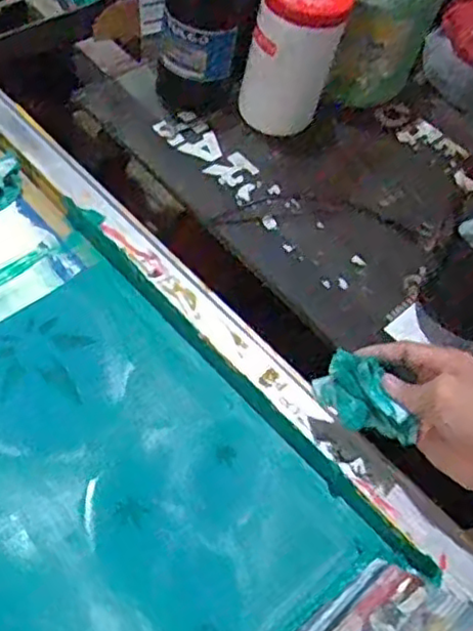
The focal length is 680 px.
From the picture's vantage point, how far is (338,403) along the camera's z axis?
0.535 metres

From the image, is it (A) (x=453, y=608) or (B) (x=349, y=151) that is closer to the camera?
(A) (x=453, y=608)

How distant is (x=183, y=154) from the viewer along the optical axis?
790mm

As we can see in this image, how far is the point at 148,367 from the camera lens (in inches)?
23.54

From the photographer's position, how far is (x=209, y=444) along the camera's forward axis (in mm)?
565

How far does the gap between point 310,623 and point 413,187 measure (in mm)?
487

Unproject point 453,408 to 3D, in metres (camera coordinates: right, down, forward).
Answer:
(0.150, 0.064, 0.487)

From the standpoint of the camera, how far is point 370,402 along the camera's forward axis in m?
0.523

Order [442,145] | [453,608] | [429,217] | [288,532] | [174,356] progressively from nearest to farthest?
[453,608] < [288,532] < [174,356] < [429,217] < [442,145]

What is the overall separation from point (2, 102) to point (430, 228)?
1.621 ft

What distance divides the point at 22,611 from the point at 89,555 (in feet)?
0.192

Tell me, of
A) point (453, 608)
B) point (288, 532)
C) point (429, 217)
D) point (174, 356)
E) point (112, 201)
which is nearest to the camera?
point (453, 608)

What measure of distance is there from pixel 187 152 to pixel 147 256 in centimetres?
20.2

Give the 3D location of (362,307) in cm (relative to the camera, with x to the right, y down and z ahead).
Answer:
(13.0, -0.8, 71.2)

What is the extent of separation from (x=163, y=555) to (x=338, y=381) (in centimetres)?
18.7

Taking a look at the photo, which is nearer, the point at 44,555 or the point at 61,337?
the point at 44,555

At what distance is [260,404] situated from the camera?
58.4cm

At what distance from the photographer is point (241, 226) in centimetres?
74.1

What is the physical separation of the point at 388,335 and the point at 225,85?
0.355 m

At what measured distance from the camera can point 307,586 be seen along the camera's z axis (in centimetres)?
51.4

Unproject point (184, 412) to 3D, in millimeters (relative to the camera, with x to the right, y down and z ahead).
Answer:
(-44, 82, 579)

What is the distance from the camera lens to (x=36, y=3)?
2.966 ft

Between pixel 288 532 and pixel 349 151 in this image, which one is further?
pixel 349 151
